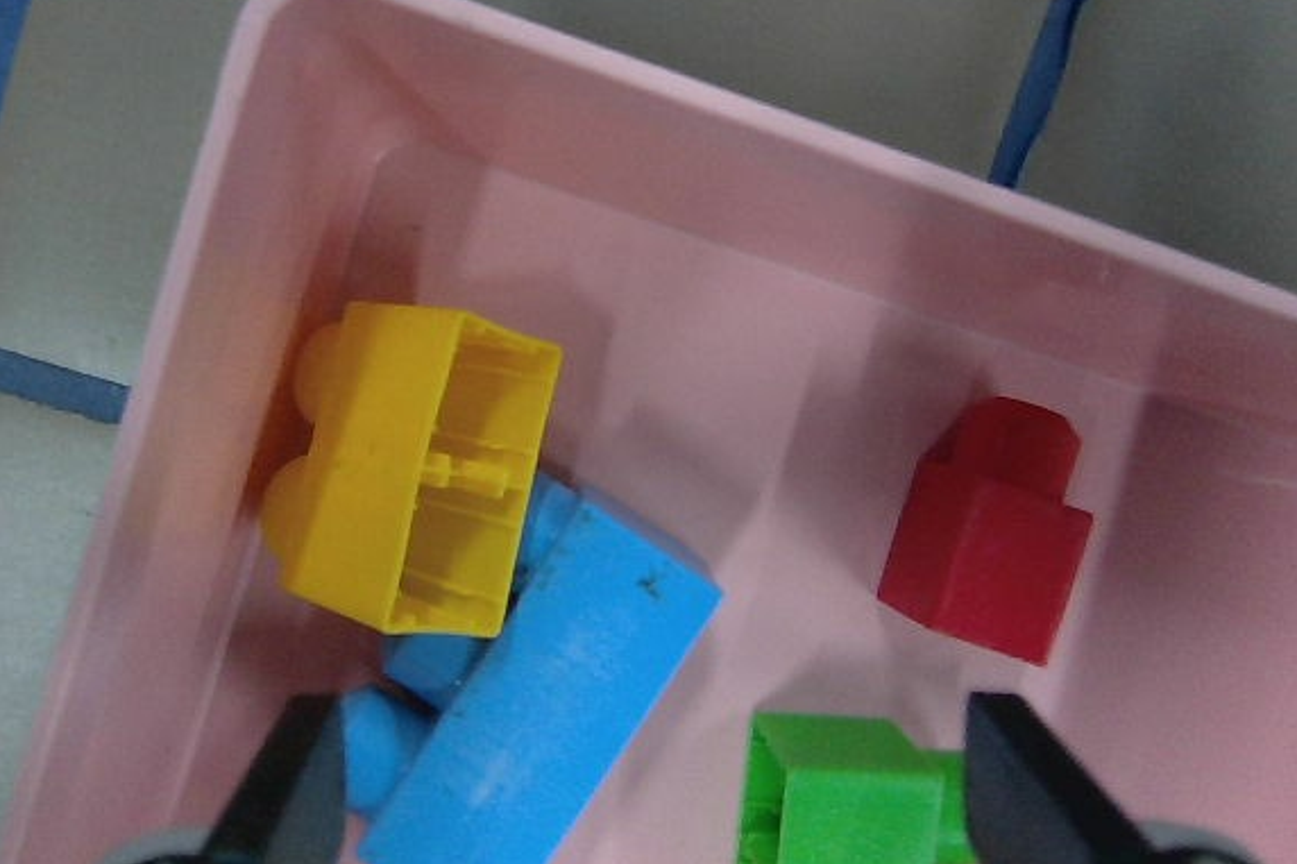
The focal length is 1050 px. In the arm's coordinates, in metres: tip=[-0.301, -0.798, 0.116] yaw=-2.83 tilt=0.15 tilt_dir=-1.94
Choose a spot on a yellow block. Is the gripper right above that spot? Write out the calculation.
Yellow block: at (391, 527)
Spot straight below the gripper: (610, 591)
Gap right in the picture ≈ -0.046 m
Gap up in the picture ≈ 0.021 m
Picture right, in the arm's axes = (cos(yaw), sin(yaw)) = (cos(-2.83), sin(-2.83)) = (-0.952, -0.307)
Picture up, in the arm's axes = (-sin(yaw), cos(yaw)) = (0.307, -0.952)
Move = gap right × picture right + gap up × picture up = -0.046 × (-0.952, -0.307) + 0.021 × (0.307, -0.952) = (0.050, -0.006) m
Target = tip + move = (-0.301, -0.798) + (0.050, -0.006) = (-0.251, -0.804) m
Length of the move = √(0.050² + (-0.006)²) = 0.050 m
Lined up (within 0.02 m)? 0.050 ≥ 0.02, so no
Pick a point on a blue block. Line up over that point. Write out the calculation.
Blue block: at (604, 624)
Spot straight below the gripper: (610, 591)
Gap right in the picture ≈ -0.001 m
Gap up in the picture ≈ -0.007 m
Picture right, in the arm's axes = (cos(yaw), sin(yaw)) = (cos(-2.83), sin(-2.83)) = (-0.952, -0.307)
Picture up, in the arm's axes = (-sin(yaw), cos(yaw)) = (0.307, -0.952)
Move = gap right × picture right + gap up × picture up = -0.001 × (-0.952, -0.307) + (-0.007) × (0.307, -0.952) = (-0.001, 0.007) m
Target = tip + move = (-0.301, -0.798) + (-0.001, 0.007) = (-0.302, -0.791) m
Length of the move = √((-0.001)² + 0.007²) = 0.007 m
Lined up before the move (within 0.02 m)? 0.007 < 0.02, so yes
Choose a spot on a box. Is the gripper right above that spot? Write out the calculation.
Box: at (774, 295)
Spot straight below the gripper: (610, 591)
Gap right in the picture ≈ 0.047 m
Gap up in the picture ≈ 0.067 m
Picture right, in the arm's axes = (cos(yaw), sin(yaw)) = (cos(-2.83), sin(-2.83)) = (-0.952, -0.307)
Picture up, in the arm's axes = (-sin(yaw), cos(yaw)) = (0.307, -0.952)
Move = gap right × picture right + gap up × picture up = 0.047 × (-0.952, -0.307) + 0.067 × (0.307, -0.952) = (-0.024, -0.078) m
Target = tip + move = (-0.301, -0.798) + (-0.024, -0.078) = (-0.325, -0.876) m
Length of the move = √((-0.024)² + (-0.078)²) = 0.082 m
Lined up (within 0.02 m)? 0.082 ≥ 0.02, so no
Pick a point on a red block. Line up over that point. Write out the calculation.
Red block: at (987, 549)
Spot straight below the gripper: (610, 591)
Gap right in the picture ≈ 0.089 m
Gap up in the picture ≈ 0.005 m
Picture right, in the arm's axes = (cos(yaw), sin(yaw)) = (cos(-2.83), sin(-2.83)) = (-0.952, -0.307)
Picture up, in the arm's axes = (-sin(yaw), cos(yaw)) = (0.307, -0.952)
Move = gap right × picture right + gap up × picture up = 0.089 × (-0.952, -0.307) + 0.005 × (0.307, -0.952) = (-0.083, -0.032) m
Target = tip + move = (-0.301, -0.798) + (-0.083, -0.032) = (-0.384, -0.830) m
Length of the move = √((-0.083)² + (-0.032)²) = 0.089 m
Lined up before the move (within 0.02 m)? 0.089 ≥ 0.02, so no
